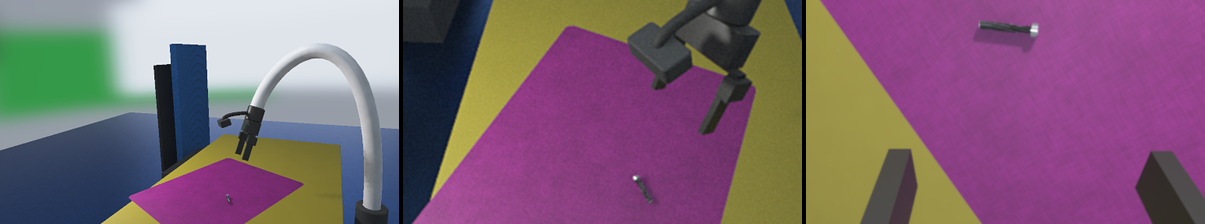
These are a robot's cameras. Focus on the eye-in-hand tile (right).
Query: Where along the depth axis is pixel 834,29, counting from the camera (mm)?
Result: ~283 mm
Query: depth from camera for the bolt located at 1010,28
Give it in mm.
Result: ~258 mm
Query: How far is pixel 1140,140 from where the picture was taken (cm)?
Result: ~28 cm
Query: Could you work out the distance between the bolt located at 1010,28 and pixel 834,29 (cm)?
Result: ~16 cm
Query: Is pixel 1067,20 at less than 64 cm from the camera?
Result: yes
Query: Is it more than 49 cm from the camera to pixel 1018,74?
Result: no
